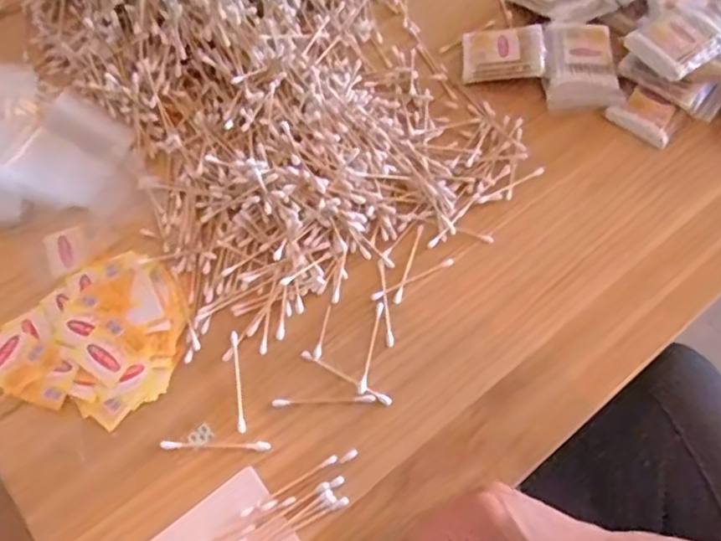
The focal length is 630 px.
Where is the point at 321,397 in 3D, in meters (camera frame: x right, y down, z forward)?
(-0.029, 0.093, 0.462)

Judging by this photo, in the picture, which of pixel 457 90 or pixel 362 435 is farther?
pixel 457 90

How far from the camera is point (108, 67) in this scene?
21.85 inches

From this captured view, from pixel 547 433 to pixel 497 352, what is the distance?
72mm

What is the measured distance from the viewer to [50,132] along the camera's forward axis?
0.54 meters

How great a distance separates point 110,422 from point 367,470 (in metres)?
0.19

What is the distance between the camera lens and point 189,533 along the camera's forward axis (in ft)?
1.36

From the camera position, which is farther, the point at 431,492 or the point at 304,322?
the point at 304,322

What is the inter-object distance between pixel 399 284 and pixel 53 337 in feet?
0.88

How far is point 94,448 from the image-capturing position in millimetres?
441

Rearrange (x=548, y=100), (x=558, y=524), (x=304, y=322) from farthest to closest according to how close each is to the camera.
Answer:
1. (x=548, y=100)
2. (x=304, y=322)
3. (x=558, y=524)

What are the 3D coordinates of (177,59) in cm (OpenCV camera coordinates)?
(-16.2, -18.8, 55.8)

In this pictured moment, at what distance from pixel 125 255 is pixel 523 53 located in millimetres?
407

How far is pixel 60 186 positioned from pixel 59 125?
5.5cm

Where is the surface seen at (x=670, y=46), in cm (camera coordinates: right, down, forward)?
(28.3, -20.4, 57.2)

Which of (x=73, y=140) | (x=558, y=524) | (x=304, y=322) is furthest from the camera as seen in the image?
(x=73, y=140)

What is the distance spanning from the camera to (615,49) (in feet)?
1.99

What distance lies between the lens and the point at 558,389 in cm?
50.0

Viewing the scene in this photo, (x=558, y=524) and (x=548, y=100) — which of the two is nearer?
(x=558, y=524)

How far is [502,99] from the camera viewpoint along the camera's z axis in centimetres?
60.2

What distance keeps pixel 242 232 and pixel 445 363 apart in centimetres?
19.3

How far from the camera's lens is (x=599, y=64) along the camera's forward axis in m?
0.59

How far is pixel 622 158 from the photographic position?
0.59m
